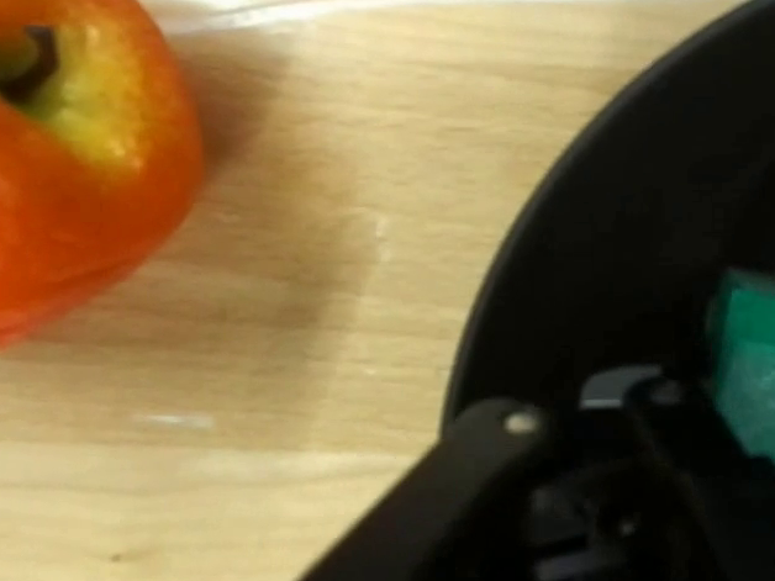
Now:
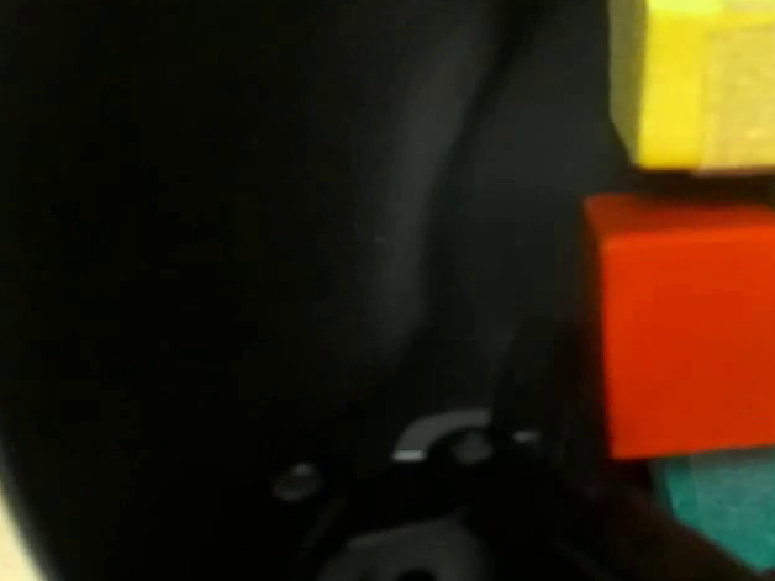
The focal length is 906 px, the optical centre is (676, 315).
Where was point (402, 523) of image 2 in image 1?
on the gripper
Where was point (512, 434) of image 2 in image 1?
on the gripper
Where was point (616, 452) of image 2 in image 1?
moved
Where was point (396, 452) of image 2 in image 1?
on the gripper
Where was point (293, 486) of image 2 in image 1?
on the gripper
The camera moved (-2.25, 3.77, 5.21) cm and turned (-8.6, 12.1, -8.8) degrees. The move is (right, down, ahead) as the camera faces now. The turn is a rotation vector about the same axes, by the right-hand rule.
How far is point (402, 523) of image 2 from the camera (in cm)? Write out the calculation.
Match in image 1: it moves with the camera, so can't triangulate
Estimated depth: about 10.8 cm
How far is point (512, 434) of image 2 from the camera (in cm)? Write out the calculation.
Match in image 1: it moves with the camera, so can't triangulate
Estimated depth: about 11.6 cm
